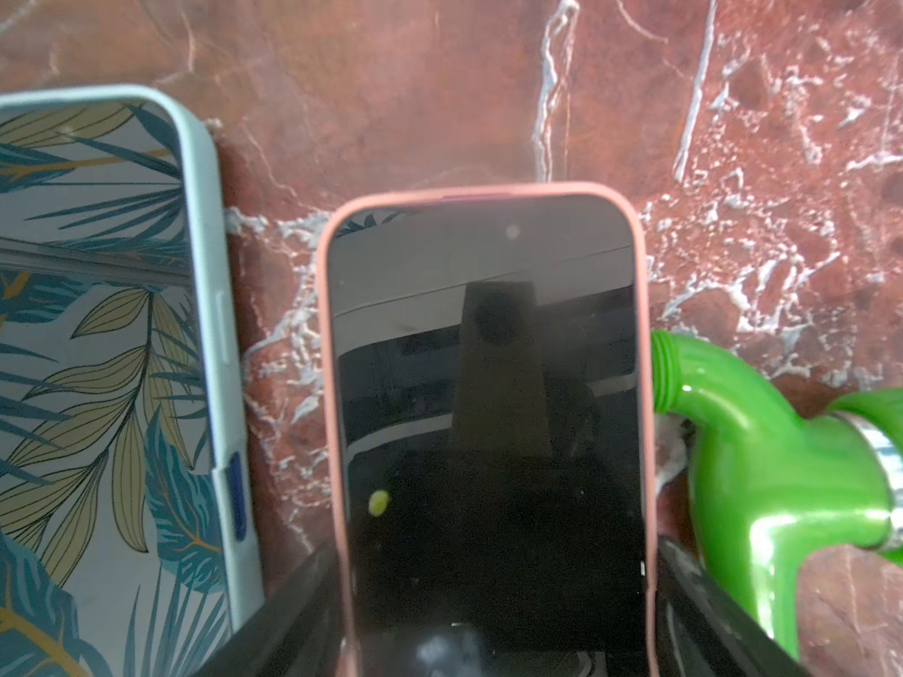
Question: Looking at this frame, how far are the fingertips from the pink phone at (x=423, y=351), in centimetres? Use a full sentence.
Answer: Measured at the fingertips, my distance to the pink phone at (x=423, y=351) is 5.1 cm.

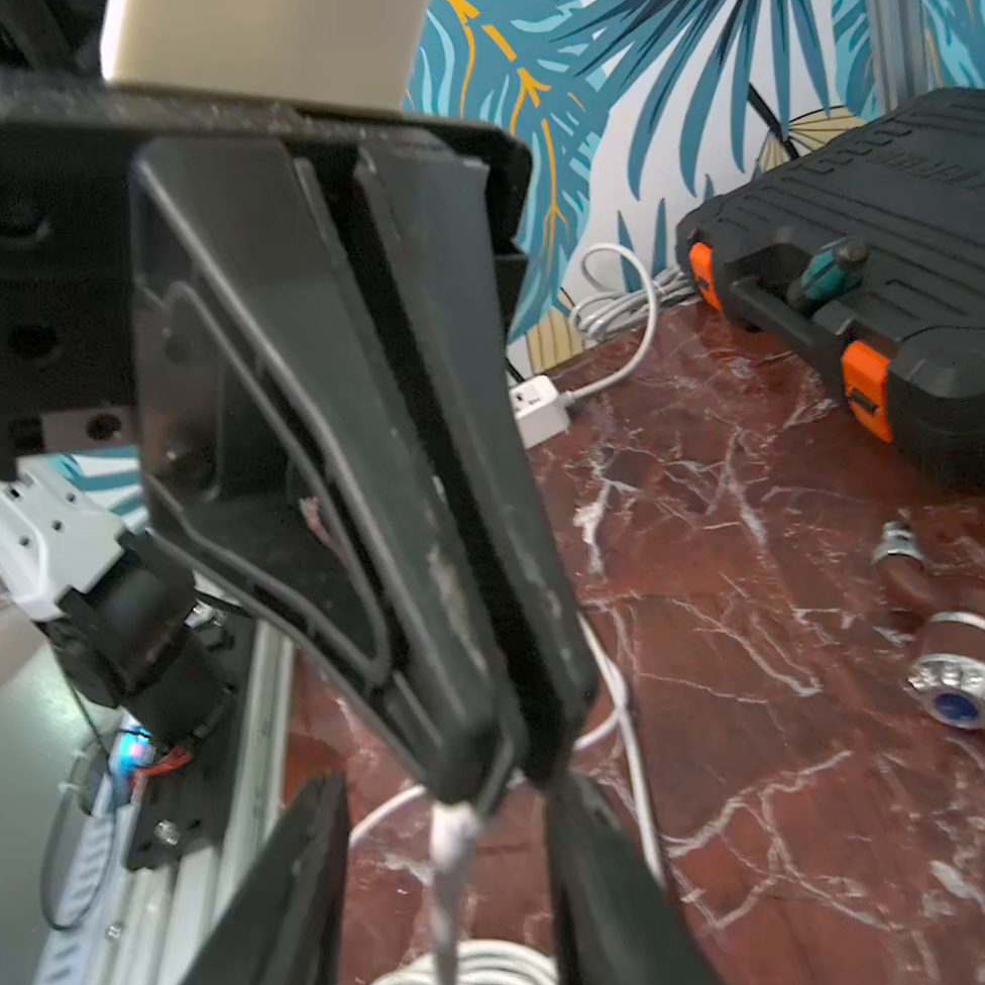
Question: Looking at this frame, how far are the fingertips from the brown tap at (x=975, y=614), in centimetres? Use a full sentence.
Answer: Measured at the fingertips, my distance to the brown tap at (x=975, y=614) is 31.5 cm.

